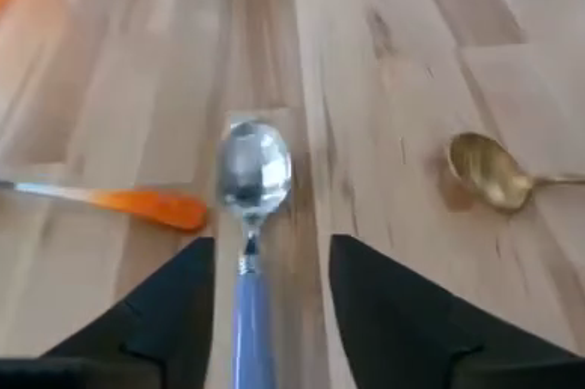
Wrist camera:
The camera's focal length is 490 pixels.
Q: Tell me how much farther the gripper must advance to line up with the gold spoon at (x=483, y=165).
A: 10.8 centimeters.
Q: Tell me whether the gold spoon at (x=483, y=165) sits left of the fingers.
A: No.
